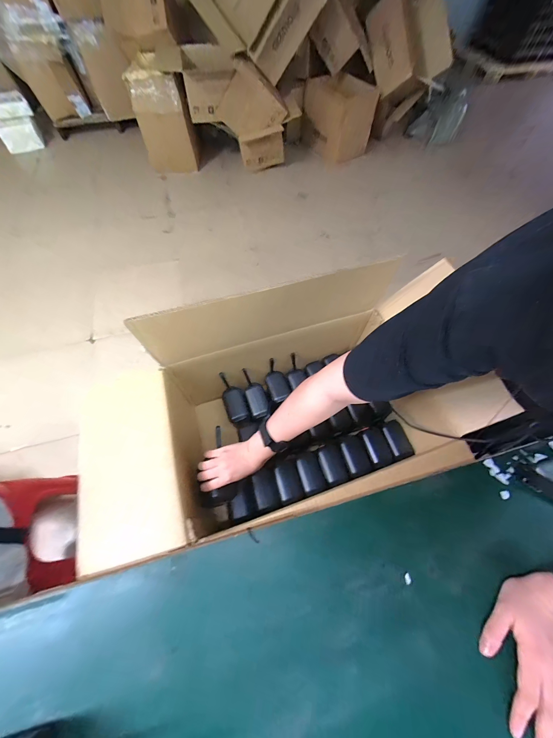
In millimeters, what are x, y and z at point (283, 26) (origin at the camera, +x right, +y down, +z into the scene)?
(39, -2006, 1555)

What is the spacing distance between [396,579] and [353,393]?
259mm

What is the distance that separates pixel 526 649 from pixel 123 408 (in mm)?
1348

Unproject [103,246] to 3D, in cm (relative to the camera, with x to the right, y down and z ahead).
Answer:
(-104.8, -74.2, 161.0)

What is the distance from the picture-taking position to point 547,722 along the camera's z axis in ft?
0.94

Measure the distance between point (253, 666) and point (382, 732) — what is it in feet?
0.52

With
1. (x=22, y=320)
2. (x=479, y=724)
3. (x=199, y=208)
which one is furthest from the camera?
(x=199, y=208)

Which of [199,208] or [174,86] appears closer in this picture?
[174,86]

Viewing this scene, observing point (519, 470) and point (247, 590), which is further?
point (519, 470)

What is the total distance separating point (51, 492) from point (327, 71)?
2.73m

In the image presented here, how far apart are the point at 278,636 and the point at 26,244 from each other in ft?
7.73

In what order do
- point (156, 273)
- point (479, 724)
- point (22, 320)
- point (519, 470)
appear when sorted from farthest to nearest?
point (156, 273) > point (22, 320) > point (519, 470) > point (479, 724)

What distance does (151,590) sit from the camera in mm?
344

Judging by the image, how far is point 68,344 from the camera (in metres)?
1.41

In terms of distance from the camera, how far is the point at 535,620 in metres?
0.32

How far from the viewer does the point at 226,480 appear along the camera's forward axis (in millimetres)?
492

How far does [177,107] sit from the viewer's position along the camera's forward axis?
5.392ft

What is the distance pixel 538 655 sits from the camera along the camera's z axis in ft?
1.00

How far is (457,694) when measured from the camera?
31.2 centimetres

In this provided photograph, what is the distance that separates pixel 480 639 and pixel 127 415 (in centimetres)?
129.9

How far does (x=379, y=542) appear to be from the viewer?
37.4 centimetres

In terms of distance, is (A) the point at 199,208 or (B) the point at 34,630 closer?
(B) the point at 34,630

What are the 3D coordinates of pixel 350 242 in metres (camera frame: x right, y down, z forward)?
(0.565, -0.956, 2.013)
